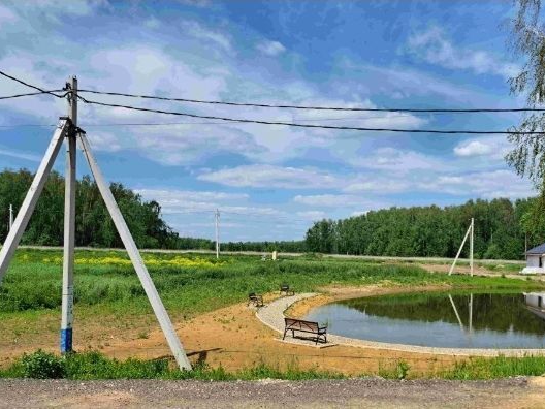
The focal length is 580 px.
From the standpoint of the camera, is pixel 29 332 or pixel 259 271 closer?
pixel 29 332

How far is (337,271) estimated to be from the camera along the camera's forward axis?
49.9 meters

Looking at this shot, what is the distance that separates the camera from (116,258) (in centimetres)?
5695

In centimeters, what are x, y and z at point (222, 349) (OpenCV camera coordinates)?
(-135, 394, 1583)

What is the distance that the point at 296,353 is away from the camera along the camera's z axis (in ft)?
51.9

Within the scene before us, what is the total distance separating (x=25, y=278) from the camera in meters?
33.0

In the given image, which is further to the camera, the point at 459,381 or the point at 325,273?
the point at 325,273

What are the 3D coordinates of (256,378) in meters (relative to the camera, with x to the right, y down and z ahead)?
(-0.27, 2.99, 9.98)

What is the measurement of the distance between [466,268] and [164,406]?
58.0m

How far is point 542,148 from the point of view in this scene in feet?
55.3

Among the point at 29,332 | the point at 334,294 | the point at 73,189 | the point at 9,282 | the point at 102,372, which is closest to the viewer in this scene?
the point at 102,372

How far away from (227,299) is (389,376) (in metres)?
19.5

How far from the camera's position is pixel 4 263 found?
11.3m

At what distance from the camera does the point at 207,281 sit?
36.8 metres

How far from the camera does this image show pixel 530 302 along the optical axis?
35.2 metres

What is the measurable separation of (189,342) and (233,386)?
8.32 metres

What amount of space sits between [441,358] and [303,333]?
17.1 feet

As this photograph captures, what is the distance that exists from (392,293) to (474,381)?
3107 cm

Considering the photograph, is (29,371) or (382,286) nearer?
(29,371)

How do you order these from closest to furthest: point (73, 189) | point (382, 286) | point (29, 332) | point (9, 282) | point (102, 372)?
point (102, 372) < point (73, 189) < point (29, 332) < point (9, 282) < point (382, 286)

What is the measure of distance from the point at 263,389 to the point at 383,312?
71.8 ft

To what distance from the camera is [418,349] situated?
16466 millimetres

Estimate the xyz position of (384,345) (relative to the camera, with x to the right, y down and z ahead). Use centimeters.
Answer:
(337, 424, 1727)
